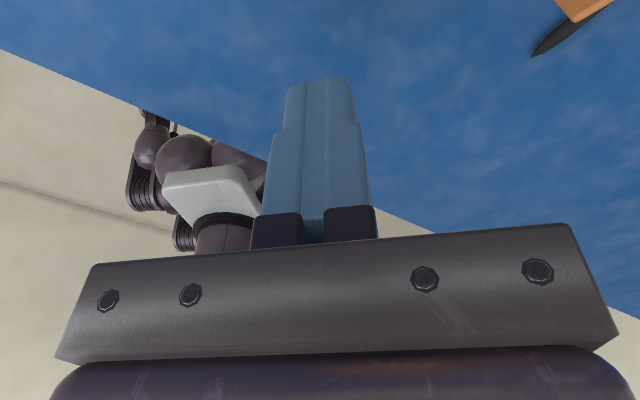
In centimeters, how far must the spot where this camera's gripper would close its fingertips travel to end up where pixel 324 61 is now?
22.0

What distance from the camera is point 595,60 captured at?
32.1 centimetres

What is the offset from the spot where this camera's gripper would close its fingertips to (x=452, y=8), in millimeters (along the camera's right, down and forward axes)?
(101, -124, 158)

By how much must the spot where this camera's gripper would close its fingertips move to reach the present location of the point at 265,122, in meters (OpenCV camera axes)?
(-0.060, -0.055, 0.256)

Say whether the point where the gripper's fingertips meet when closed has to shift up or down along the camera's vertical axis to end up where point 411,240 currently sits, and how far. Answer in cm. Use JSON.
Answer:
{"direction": "down", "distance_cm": 3.4}

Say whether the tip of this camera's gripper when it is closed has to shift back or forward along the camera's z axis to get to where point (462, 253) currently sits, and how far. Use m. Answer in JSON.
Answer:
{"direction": "back", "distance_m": 0.065}

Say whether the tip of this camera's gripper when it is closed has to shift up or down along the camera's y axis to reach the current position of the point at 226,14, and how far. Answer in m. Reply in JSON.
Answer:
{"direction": "up", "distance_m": 0.123}

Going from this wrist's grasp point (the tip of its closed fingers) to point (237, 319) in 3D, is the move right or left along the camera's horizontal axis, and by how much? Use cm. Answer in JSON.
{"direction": "left", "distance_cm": 1.7}

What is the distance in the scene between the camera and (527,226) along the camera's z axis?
64 mm

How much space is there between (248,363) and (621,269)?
0.81 metres

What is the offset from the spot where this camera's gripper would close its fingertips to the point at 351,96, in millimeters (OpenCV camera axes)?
(6, -4, -21)

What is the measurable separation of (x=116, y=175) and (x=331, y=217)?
1.86m

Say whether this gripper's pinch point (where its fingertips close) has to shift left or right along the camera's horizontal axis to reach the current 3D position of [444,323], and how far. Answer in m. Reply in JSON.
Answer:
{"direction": "right", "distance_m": 0.017}

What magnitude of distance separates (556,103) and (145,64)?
0.39 metres

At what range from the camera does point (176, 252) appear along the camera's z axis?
2.03 metres

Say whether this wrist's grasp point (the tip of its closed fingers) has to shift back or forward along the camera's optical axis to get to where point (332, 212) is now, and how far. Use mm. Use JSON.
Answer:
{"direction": "back", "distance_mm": 48}

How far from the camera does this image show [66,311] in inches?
63.86

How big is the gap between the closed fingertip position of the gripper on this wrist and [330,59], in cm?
21.9

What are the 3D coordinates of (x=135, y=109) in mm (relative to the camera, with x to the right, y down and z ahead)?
(-692, -339, 1369)

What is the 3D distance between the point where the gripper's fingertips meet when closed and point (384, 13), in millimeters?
209
